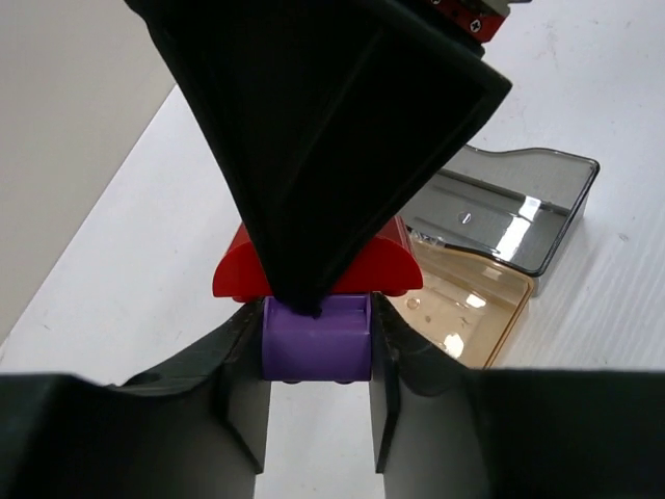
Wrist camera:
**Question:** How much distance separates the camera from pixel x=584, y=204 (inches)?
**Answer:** Pixel x=584, y=204 sits about 10 inches away.

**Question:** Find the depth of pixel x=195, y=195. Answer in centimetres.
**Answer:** Depth: 47 centimetres.

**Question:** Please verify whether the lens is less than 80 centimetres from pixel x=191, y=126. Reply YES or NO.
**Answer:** YES

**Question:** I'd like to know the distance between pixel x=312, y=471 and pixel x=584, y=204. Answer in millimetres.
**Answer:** About 265 millimetres.

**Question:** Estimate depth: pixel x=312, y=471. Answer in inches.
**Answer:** That's 12 inches.

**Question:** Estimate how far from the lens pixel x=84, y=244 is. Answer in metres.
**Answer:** Pixel x=84, y=244 sits about 0.53 metres away.

